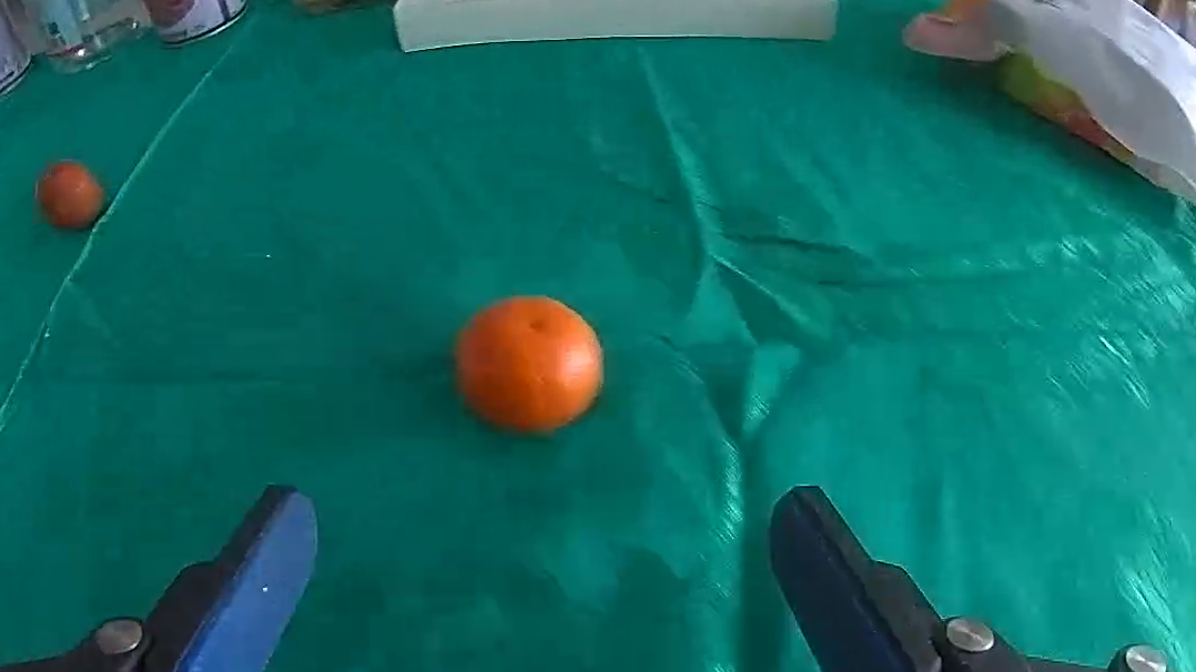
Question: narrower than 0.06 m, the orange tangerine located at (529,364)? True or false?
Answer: True.

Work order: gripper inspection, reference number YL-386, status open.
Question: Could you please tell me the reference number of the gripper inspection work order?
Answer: The reference number is YL-386.

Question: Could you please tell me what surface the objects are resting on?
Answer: A green cloth or sheet.

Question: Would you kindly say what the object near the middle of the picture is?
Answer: An orange citrus fruit, like a tangerine.

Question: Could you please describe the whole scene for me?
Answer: A gripper with two dark, blue-tinted fingers reaches in from the bottom over a wrinkled green covering. A round orange fruit sits between and ahead of the fingers, with a smaller-looking round reddish-orange item off to the left. Along the top edge are parts of a few containers, a whitish box-like object and a crumpled plastic bag or packet.

